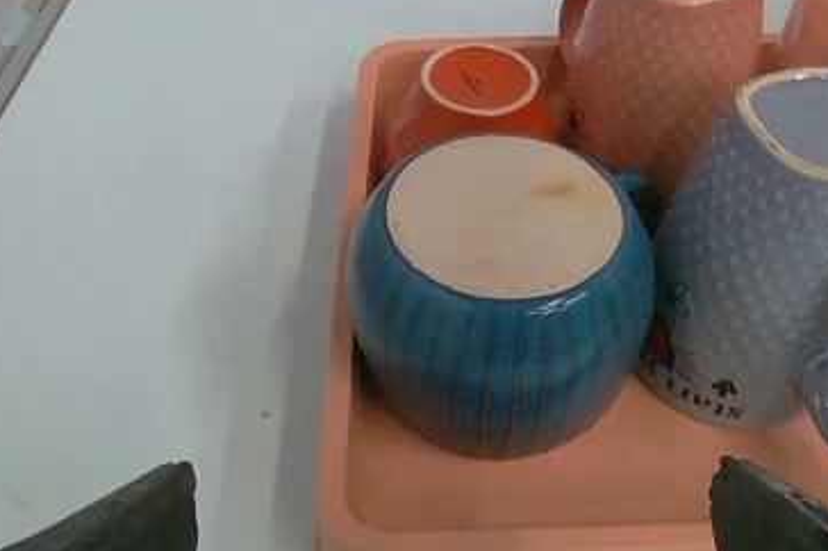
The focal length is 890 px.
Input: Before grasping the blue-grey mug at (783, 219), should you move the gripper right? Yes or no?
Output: yes
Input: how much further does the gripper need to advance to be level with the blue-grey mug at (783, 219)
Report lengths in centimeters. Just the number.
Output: 8.7
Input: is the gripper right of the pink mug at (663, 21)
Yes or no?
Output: no
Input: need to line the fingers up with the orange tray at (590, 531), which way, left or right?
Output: right
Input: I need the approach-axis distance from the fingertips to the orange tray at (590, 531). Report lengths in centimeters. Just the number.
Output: 3.1
